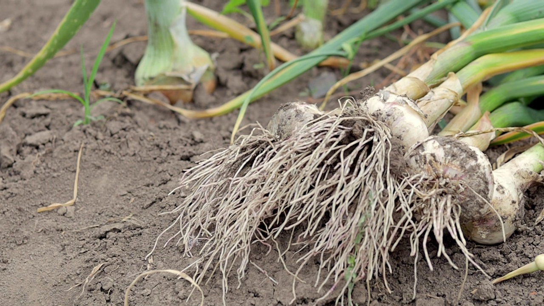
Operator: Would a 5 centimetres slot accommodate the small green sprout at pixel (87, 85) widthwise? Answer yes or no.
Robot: No.
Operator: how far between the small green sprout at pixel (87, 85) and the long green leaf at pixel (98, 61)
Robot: 23 millimetres.
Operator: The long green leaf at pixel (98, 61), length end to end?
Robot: 70 millimetres.
